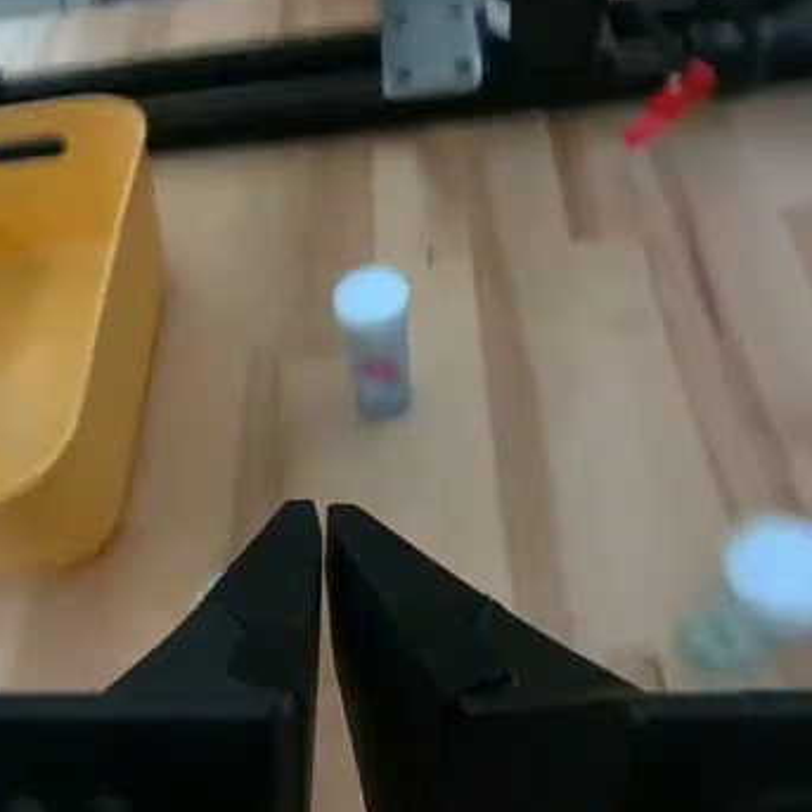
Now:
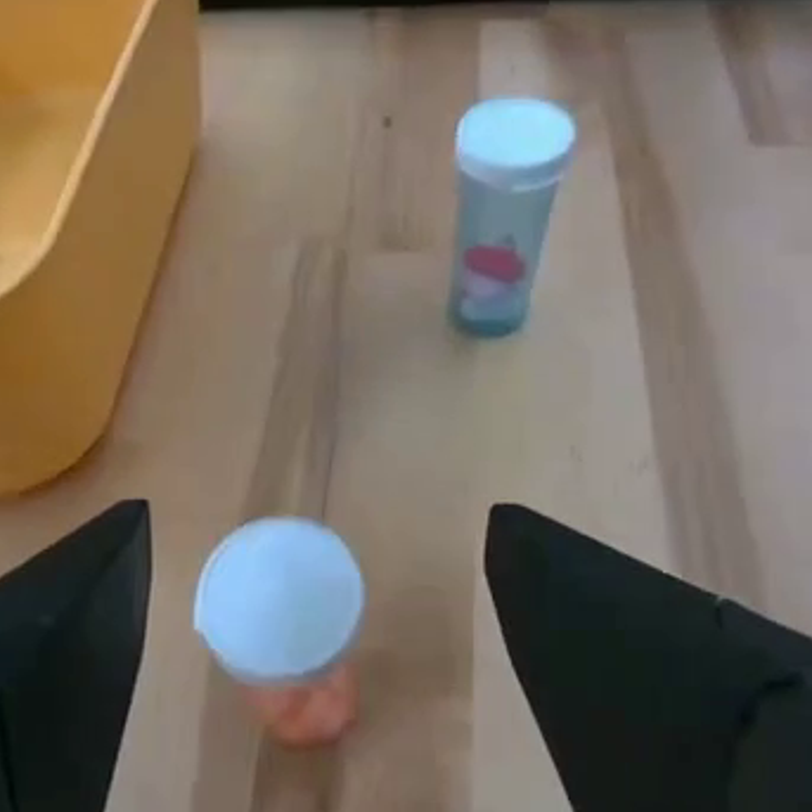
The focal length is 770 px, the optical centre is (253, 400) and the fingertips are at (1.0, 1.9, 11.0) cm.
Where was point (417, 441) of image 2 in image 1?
[339, 498]
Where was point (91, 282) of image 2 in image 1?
[103, 430]
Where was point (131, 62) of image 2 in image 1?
[117, 251]
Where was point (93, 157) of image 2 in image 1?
[99, 334]
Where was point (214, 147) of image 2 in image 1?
[176, 278]
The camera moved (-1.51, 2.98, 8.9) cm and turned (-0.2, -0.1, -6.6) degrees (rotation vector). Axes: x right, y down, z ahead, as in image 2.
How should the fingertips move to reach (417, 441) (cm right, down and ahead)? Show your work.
Match in image 1: (339, 498)
Lens distortion: small
With the camera's turn undone = (339, 498) rotated by (0.2, 0.1, 6.6) degrees = (329, 505)
Shift in x = 329 − 417 = -88 px
Pixels from centre = 329 − 253 = 76 px
Depth = (focal length × move right − pixels from centre × move ahead) ÷ shift = (770 × (-1.51) − 76 × 8.9) ÷ (-88) = (-1162.7 − 676.4) ÷ (-88) = -1839.1 ÷ (-88) = 20.9 cm
Right of the camera = (x − centre x) × depth ÷ focal length = (417 − 253) × 20.9 ÷ 770 = 4.5 cm
Down from the camera = (y − centre y) × depth ÷ focal length = (441 − 400) × 20.9 ÷ 770 = 1.1 cm
Offset = (right, down, depth) − fingertips = (4.5, 1.1, 20.9) − (1.0, 1.9, 11.0) = (3.5, -0.8, 9.9) cm
Would the fingertips close on that exact spot? no
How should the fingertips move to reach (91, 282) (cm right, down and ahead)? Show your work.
Match in image 1: (103, 430)
Lens distortion: small
With the camera's turn undone = (103, 430) rotated by (0.2, 0.1, 6.6) degrees = (102, 410)
Shift in y = 410 − 282 = 128 px
Pixels from centre = 410 − 400 = 10 px
Depth = (focal length × move down − pixels from centre × move ahead) ÷ shift = (770 × 2.98 − 10 × 8.9) ÷ 128 = (2294.6 − 89) ÷ 128 = 2205.6 ÷ 128 = 17.2 cm
Right of the camera = (x − centre x) × depth ÷ focal length = (91 − 253) × 17.2 ÷ 770 = -3.6 cm
Down from the camera = (y − centre y) × depth ÷ focal length = (282 − 400) × 17.2 ÷ 770 = -2.6 cm
Offset = (right, down, depth) − fingertips = (-3.6, -2.6, 17.2) − (1.0, 1.9, 11.0) = (-4.6, -4.5, 6.2) cm
Would the fingertips close on that exact spot? no
